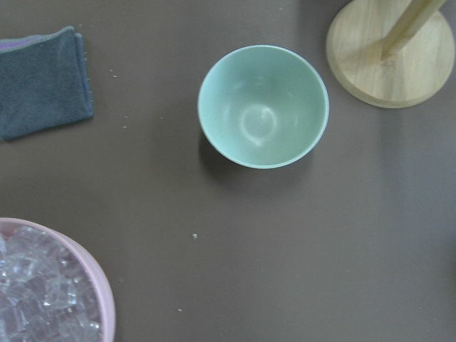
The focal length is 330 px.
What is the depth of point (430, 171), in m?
0.379
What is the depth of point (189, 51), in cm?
41.8
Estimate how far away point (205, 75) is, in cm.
41.1
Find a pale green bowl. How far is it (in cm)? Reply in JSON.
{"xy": [263, 103], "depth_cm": 38.8}
